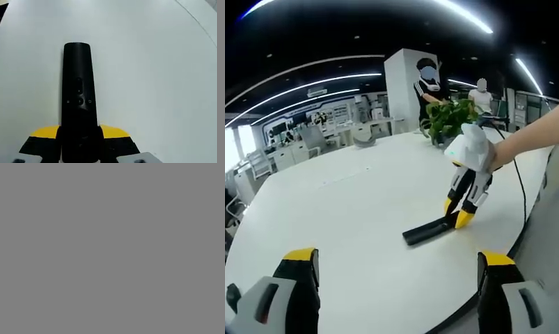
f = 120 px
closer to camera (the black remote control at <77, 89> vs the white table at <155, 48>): The black remote control
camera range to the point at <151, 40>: 8.1 in
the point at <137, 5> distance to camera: 10.1 in
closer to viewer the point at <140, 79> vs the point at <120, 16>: The point at <140, 79>
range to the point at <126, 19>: 8.8 in
